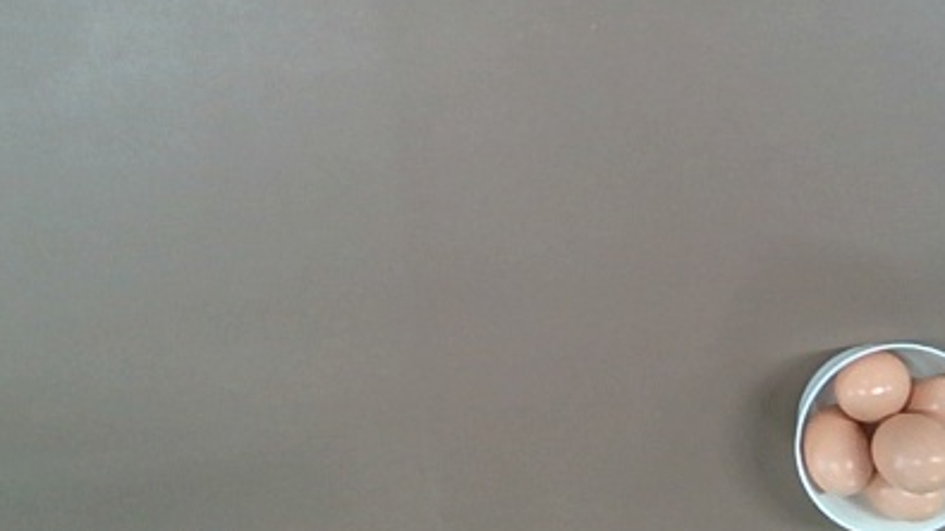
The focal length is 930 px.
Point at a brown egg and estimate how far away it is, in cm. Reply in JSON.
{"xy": [838, 460], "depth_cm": 52.8}
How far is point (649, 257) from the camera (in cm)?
56.6
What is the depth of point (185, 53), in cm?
55.5
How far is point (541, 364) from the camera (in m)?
0.576
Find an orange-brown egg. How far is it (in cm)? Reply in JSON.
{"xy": [874, 383], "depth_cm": 52.5}
